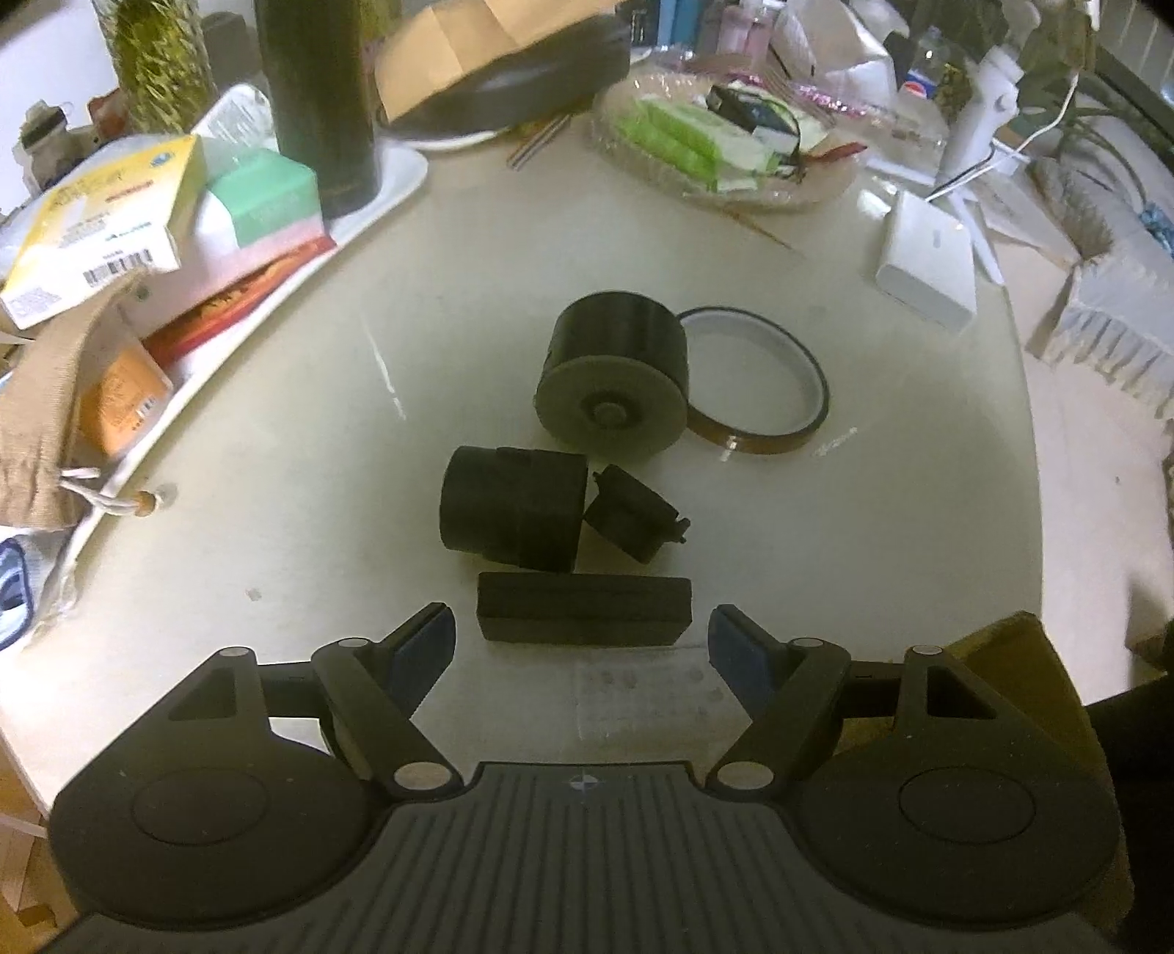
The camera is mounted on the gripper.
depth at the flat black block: 16.4 centimeters.
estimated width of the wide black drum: 5.4 centimeters.
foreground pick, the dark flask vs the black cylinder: The black cylinder.
